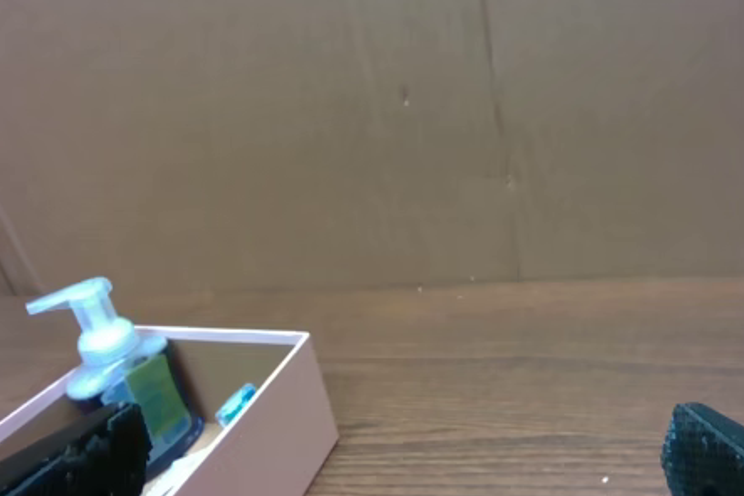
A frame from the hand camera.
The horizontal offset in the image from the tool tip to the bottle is 218 mm to the left.
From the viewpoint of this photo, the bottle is 429 mm away.
